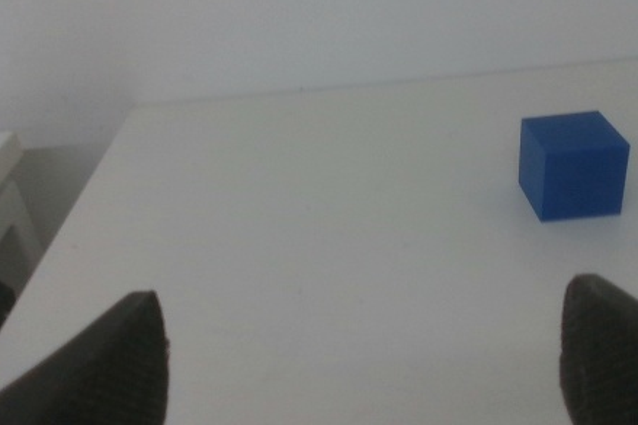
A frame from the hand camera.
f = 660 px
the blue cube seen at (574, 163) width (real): 0.068 m
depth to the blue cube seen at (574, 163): 0.382 m
